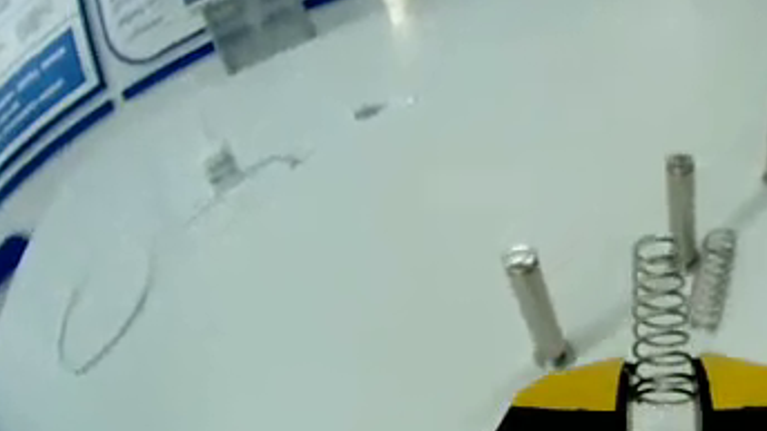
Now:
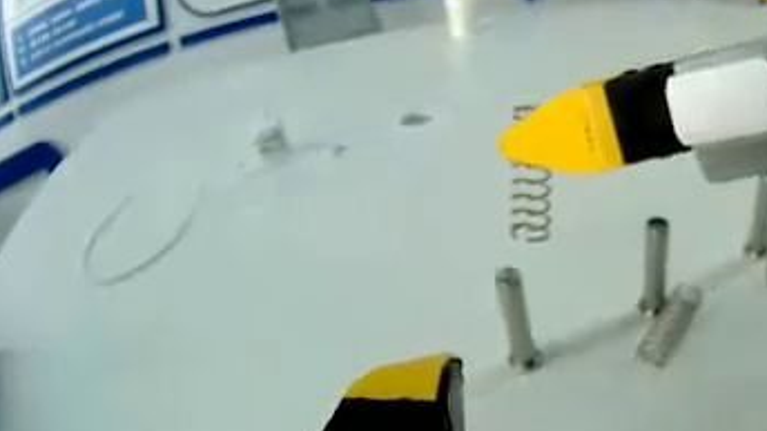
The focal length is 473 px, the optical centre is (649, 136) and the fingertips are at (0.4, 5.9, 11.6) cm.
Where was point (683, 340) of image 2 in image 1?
[729, 294]
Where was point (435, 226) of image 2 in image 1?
[415, 218]
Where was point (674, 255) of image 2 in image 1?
[699, 198]
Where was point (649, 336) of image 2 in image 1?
[692, 296]
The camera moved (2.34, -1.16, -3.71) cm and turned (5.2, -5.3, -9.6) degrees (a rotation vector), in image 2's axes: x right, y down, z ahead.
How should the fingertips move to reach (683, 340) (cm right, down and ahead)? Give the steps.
In image 1: (729, 294)
Lens distortion: small
Without the rotation = (729, 294) rotated by (-5.2, 5.3, 9.6) degrees = (746, 362)
Shift in x = 746 − 683 = 63 px
Pixels from centre = 746 − 649 = 97 px
Depth = (focal length × move right − pixels from centre × move ahead) / shift = (473 × 2.34 − 97 × (-3.71)) / 63 = (1106.82 − (-359.87)) / 63 = 1466.69 / 63 = 23.3 cm
Right of the camera ≈ 1.8 cm
Down from the camera ≈ 10.8 cm
Offset = (right, down, depth) − fingertips = (1.8, 10.8, 23.3) − (0.4, 5.9, 11.6) = (1.4, 4.9, 11.7) cm
Is that point where the fingertips would close? no
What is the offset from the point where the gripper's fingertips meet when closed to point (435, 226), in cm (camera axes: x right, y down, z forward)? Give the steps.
In image 1: (415, 218)
Lens distortion: too large to triangulate
Depth ≈ 30.9 cm
Right of the camera ≈ -15.2 cm
Down from the camera ≈ 6.4 cm
Offset = (right, down, depth) − fingertips = (-15.2, 6.4, 30.9) − (0.4, 5.9, 11.6) = (-15.6, 0.5, 19.3) cm
Is that point where the fingertips would close? no
